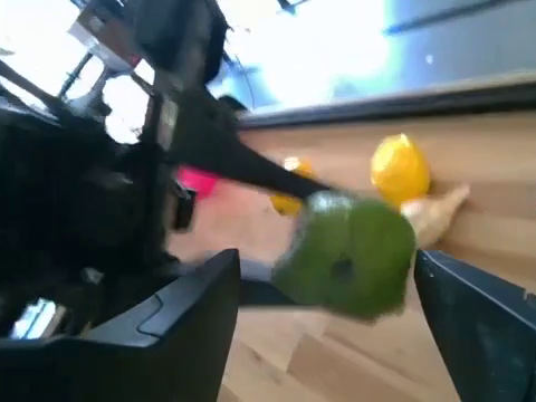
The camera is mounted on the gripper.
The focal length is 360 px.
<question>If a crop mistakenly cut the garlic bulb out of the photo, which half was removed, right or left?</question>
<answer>Right</answer>
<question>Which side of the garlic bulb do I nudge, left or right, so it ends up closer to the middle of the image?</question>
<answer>Right</answer>
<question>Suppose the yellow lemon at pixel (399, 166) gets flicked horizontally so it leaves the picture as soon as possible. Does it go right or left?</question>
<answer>Right</answer>
